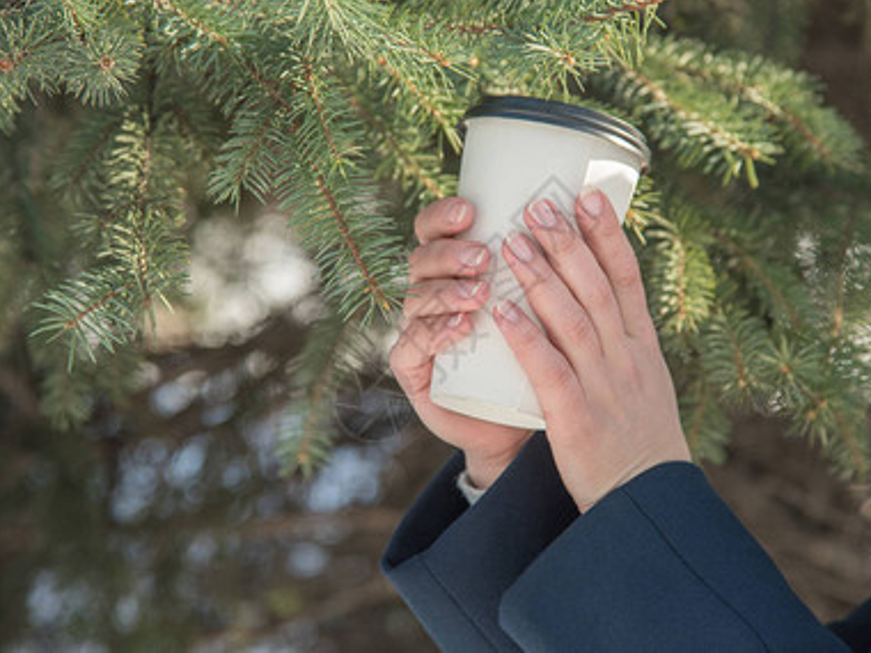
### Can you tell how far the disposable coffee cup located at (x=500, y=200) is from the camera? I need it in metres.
0.748 m.

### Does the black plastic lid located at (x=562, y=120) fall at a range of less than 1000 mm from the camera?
Yes.

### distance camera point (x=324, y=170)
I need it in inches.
29.3 in.

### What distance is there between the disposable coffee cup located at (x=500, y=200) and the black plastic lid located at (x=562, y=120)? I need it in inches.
2.1 in.

